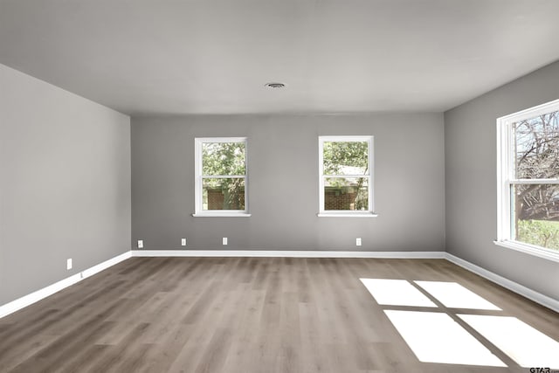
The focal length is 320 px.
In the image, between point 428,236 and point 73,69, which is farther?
point 428,236

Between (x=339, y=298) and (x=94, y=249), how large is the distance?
357 cm

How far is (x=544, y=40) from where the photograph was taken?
8.78 ft

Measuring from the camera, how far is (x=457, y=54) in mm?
2996

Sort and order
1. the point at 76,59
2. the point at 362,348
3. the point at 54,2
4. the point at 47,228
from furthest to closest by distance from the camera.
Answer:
the point at 47,228
the point at 76,59
the point at 362,348
the point at 54,2

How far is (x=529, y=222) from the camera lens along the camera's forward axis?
3.74 m

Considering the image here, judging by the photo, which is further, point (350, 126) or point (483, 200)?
point (350, 126)

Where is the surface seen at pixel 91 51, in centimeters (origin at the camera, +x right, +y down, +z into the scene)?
(-165, -119, 283)

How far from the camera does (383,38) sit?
2643 millimetres

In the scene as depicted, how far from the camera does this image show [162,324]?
296 centimetres

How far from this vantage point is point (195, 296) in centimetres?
372

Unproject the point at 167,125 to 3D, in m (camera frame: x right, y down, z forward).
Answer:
(-2.02, -1.10, 5.79)

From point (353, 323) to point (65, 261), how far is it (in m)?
3.59

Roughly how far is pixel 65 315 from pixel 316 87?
12.2 ft

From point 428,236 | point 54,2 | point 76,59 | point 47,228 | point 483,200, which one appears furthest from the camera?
point 428,236

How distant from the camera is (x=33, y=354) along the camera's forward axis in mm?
2463

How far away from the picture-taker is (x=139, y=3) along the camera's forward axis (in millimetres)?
2074

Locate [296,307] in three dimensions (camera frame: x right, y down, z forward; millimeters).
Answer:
(178, 1267, 3354)

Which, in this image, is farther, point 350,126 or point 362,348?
point 350,126

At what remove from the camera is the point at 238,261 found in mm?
5371

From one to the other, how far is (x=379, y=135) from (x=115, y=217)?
4697mm

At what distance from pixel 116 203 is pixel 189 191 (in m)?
1.19

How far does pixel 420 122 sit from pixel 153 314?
5027mm
